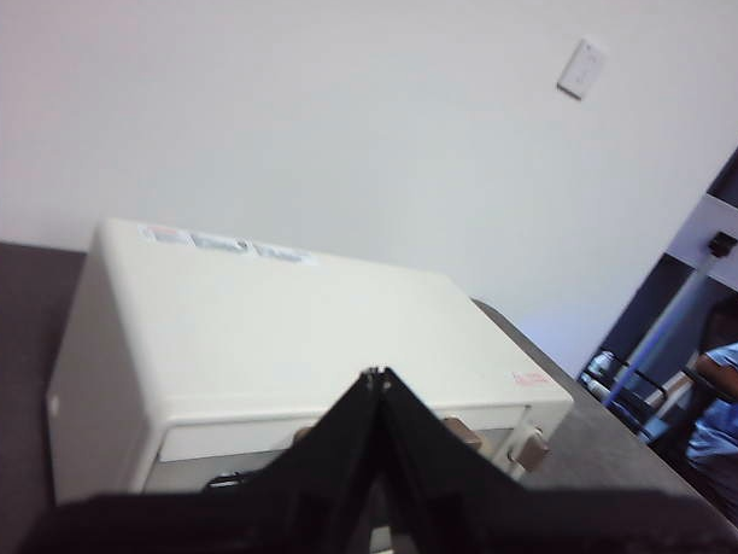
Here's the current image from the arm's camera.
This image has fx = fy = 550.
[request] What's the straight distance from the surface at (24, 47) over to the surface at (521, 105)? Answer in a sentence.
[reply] In the real scene, the surface at (24, 47) and the surface at (521, 105) are separated by 71.5 cm, point to point.
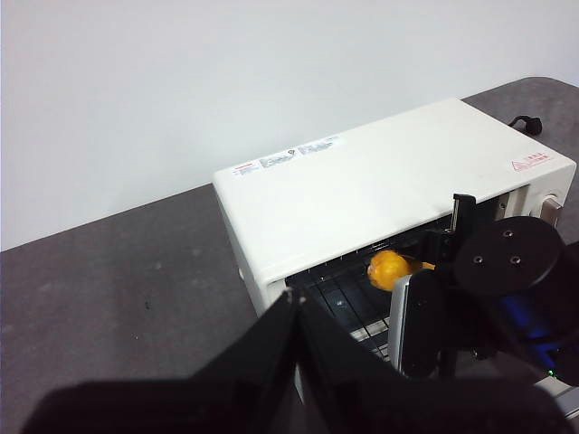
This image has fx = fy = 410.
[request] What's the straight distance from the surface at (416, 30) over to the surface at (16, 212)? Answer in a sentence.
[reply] In the real scene, the surface at (416, 30) and the surface at (16, 212) are separated by 84.1 cm, point to point.
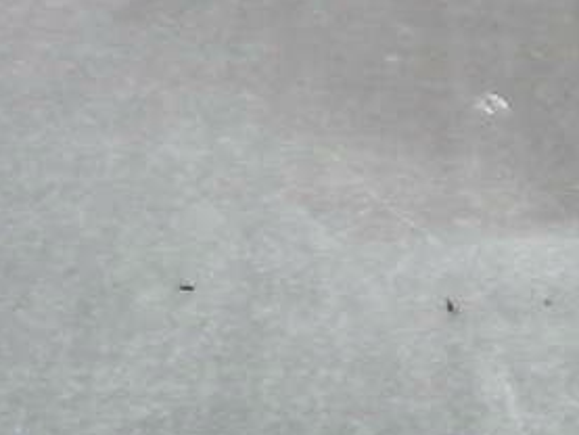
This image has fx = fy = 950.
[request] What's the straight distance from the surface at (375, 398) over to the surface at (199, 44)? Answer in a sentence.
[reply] In the real scene, the surface at (375, 398) and the surface at (199, 44) are separated by 18.1 cm, point to point.
